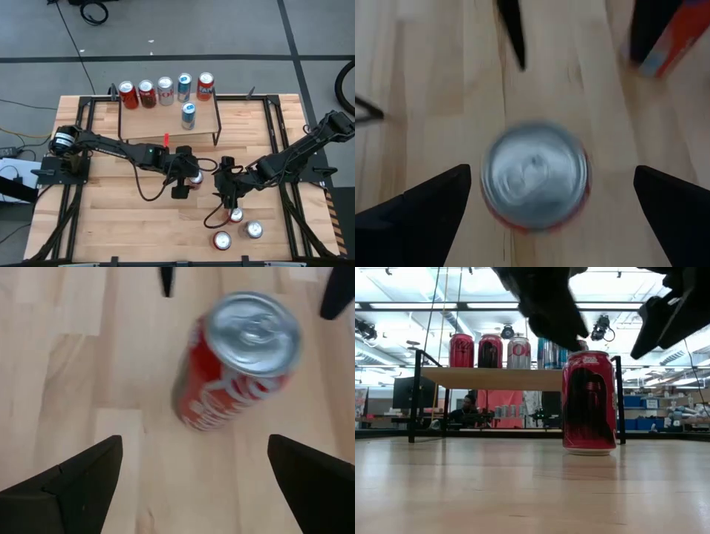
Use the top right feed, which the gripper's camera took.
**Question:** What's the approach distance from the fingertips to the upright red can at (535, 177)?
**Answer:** 0.010 meters

